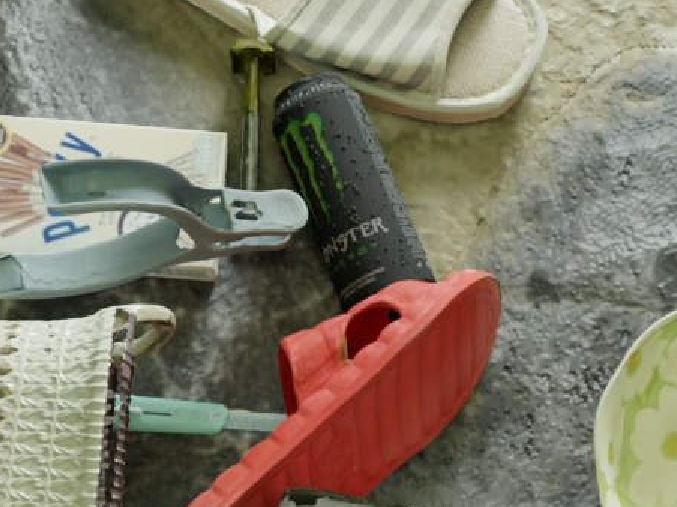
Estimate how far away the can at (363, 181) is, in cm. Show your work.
Endpoints: (303, 78), (386, 287)
Real span ≈ 12.3 cm
Apparent span = √((386 − 303)² + (287 − 78)²) = 225 px
Focal length ≈ 1380 px
Depth = focal length × real span / apparent span = 1380 × 12.3 / 225 = 75.4 cm
